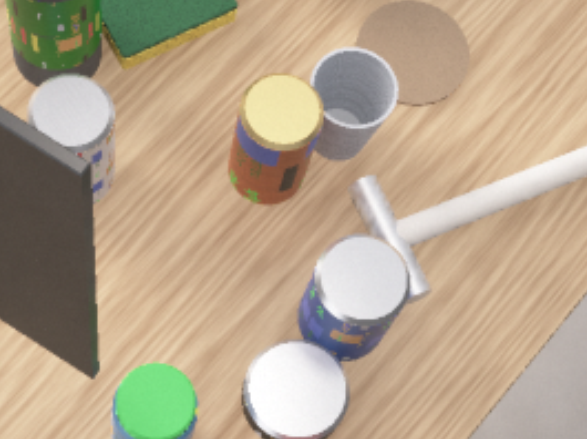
### I want to know how far the sponge at (165, 5) is from the camera. Use cm. A rough figure will do.
120 cm.

### I want to know how far the jar at (153, 420) is from the camera. Use cm. A rough figure will do.
96 cm.

### I want to know how far pixel (165, 431) is from the camera. Use cm. A rough figure will do.
96 cm.

